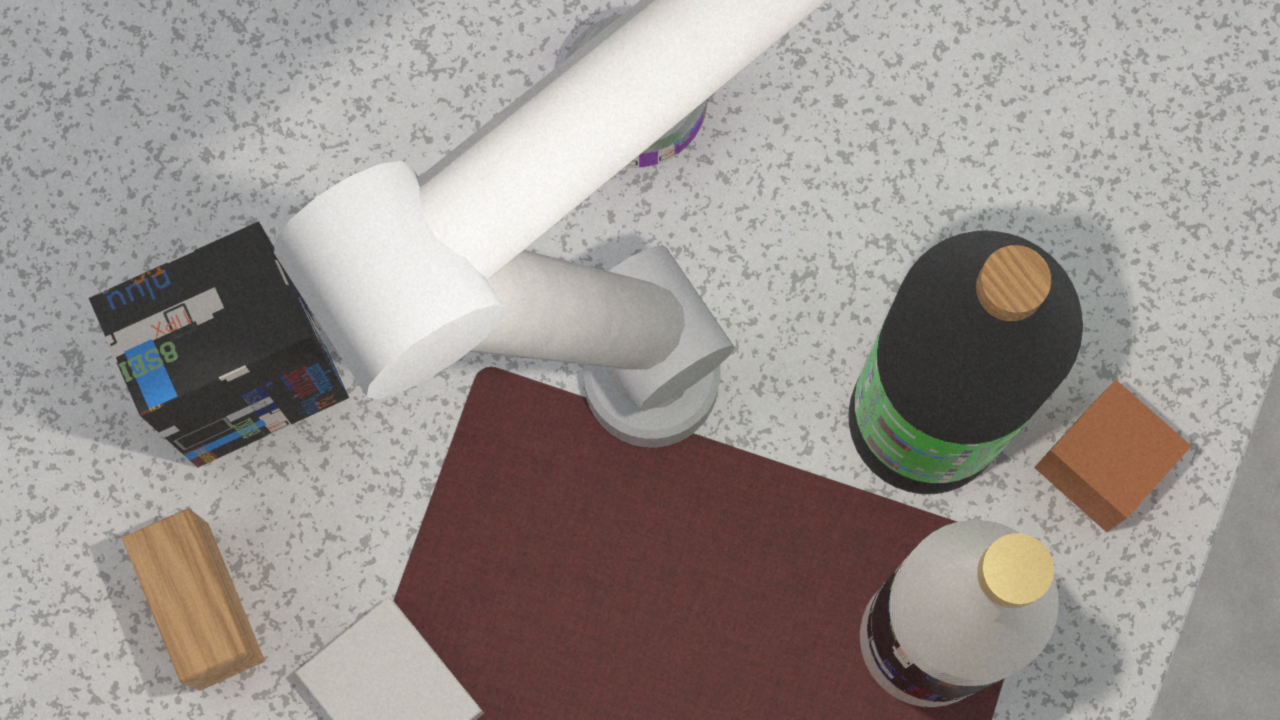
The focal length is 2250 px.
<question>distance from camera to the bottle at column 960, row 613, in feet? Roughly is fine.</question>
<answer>3</answer>
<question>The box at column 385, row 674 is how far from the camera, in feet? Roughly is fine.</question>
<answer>4</answer>
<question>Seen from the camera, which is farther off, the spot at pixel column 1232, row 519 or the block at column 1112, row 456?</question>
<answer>spot at pixel column 1232, row 519</answer>
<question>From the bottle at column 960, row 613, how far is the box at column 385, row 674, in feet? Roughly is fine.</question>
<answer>1</answer>
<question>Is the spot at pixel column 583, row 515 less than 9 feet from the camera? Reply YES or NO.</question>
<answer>YES</answer>
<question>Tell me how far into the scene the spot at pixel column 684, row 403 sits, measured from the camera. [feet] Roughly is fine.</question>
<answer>4</answer>
